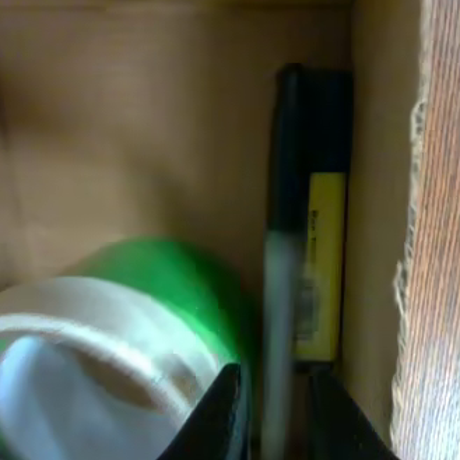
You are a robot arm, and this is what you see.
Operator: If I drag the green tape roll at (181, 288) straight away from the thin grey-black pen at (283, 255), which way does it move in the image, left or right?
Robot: left
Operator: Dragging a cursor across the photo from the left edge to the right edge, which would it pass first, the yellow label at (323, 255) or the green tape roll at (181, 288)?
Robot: the green tape roll
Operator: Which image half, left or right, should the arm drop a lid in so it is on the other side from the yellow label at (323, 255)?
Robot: left
